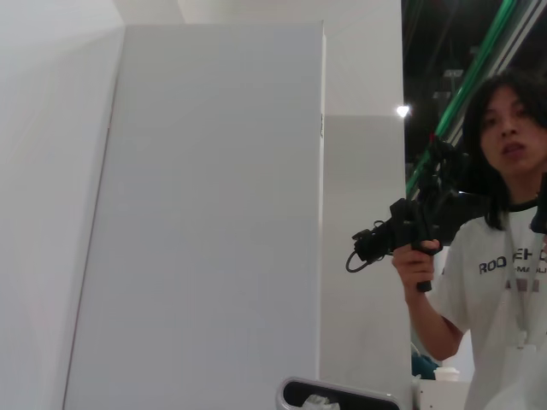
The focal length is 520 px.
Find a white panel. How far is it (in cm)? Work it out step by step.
Pixel: (213, 213)
Opposite edges: (95, 215), (319, 219)
Size in the image = √((319 - 95)² + (219 - 215)²) = 224 px
Real size ≈ 38.5 cm
Distance = focal length · real size / size in the image = 520 · 38.5 / 224 = 89.4 cm
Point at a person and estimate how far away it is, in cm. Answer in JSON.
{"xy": [500, 256], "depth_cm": 100.8}
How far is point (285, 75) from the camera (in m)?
0.957
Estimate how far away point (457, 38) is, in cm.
431.9
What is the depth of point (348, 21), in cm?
222.5
